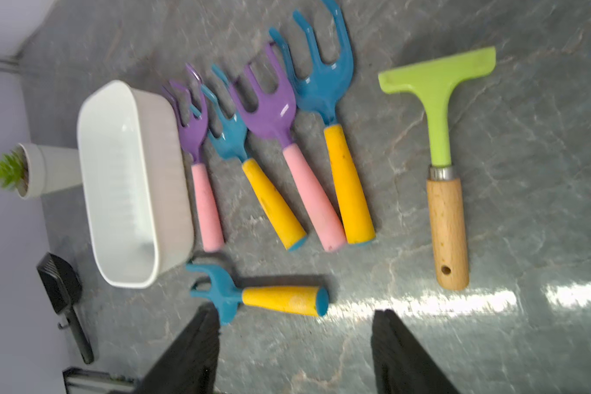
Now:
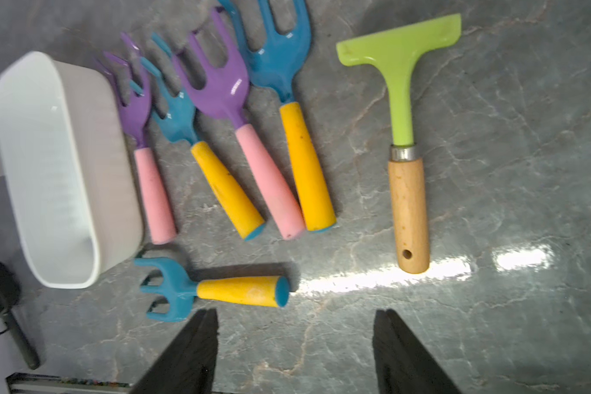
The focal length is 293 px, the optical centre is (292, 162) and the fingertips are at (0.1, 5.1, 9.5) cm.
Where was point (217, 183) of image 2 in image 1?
[264, 197]
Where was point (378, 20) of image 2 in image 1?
[416, 51]
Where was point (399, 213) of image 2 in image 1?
[437, 230]
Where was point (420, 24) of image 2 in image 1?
[455, 56]
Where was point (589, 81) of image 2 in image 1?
out of view
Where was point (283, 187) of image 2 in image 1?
[325, 203]
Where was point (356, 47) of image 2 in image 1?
[396, 77]
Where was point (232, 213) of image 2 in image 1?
[277, 225]
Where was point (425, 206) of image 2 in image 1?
[463, 224]
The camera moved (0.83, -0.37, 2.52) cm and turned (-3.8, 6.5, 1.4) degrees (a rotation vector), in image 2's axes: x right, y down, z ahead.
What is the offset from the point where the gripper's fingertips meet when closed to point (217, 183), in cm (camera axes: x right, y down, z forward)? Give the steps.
Same point in image 1: (264, 197)
Lens distortion: small
With the camera's turn undone = (264, 197) rotated by (3.8, -6.5, -1.4) degrees = (231, 179)
Shift in x = 231 - 217 = 14 px
Pixels from centre = 231 - 292 = -61 px
Depth = (focal length * move right - pixels from centre * move ahead) / shift = (293 * 0.83 - (-61) * 2.52) / 14 = (243.19 - (-153.72)) / 14 = 396.91 / 14 = 28.4 cm
Right of the camera = (x - centre x) * depth / focal length = (217 - 292) * 28.4 / 293 = -7.3 cm
Down from the camera = (y - centre y) * depth / focal length = (183 - 162) * 28.4 / 293 = 2.0 cm
Offset = (right, down, depth) - fingertips = (-7.3, 2.0, 28.4) - (0.1, 5.1, 9.5) = (-7.4, -3.1, 18.9) cm
Between the fingers? no
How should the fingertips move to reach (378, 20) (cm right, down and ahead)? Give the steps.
Same point in image 1: (416, 51)
Lens distortion: small, but non-square pixels can throw off triangulation
Depth: about 22.2 cm
Right of the camera: about 6.5 cm
Down from the camera: about -10.0 cm
Offset = (right, down, depth) - fingertips = (6.5, -10.0, 22.2) - (0.1, 5.1, 9.5) = (6.4, -15.1, 12.7) cm
Between the fingers? no
